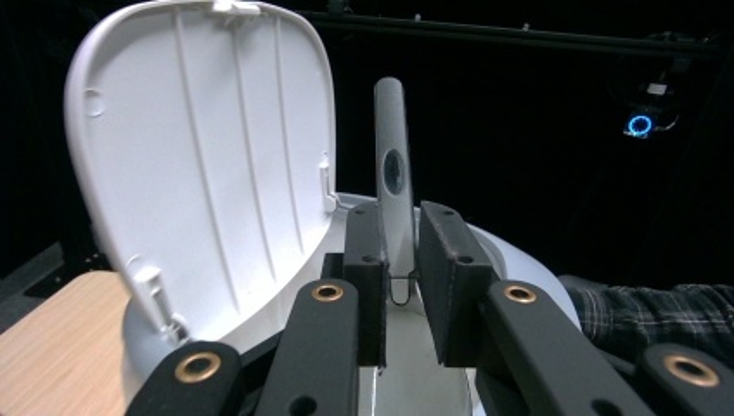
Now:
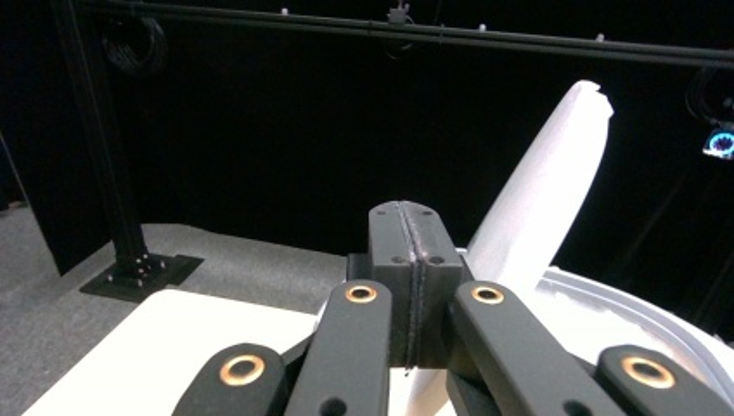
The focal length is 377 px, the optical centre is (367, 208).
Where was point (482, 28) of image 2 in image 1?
[417, 18]
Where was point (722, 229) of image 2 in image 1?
[645, 204]
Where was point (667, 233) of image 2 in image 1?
[599, 210]
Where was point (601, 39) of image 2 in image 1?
[527, 28]
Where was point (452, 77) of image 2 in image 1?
[394, 66]
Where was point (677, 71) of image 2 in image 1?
[597, 58]
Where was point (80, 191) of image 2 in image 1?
[19, 189]
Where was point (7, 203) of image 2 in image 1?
out of view
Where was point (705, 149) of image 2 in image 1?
[625, 130]
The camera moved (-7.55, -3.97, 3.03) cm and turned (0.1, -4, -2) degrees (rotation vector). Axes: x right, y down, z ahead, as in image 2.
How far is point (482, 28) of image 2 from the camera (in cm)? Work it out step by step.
In image 1: (417, 18)
Lens distortion: small
Without the rotation = (417, 18) rotated by (-0.1, 4, 2) degrees = (451, 19)
Disparity in x = 451 − 482 = -31 px
Pixels from centre = 451 − 367 = 84 px
Depth = (focal length × move right − pixels from centre × move ahead) ÷ disparity = (377 × (-7.55) − 84 × 3.03) ÷ (-31) = (-2846.35 − 254.52) ÷ (-31) = -3100.87 ÷ (-31) = 100.0 cm
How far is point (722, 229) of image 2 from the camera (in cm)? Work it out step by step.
In image 1: (645, 204)
Lens distortion: small
Without the rotation = (645, 204) rotated by (-0.1, 4, 2) degrees = (688, 215)
Disparity in x = 688 − 722 = -34 px
Pixels from centre = 688 − 367 = 321 px
Depth = (focal length × move right − pixels from centre × move ahead) ÷ disparity = (377 × (-7.55) − 321 × 3.03) ÷ (-34) = (-2846.35 − 972.63) ÷ (-34) = -3818.98 ÷ (-34) = 112.3 cm
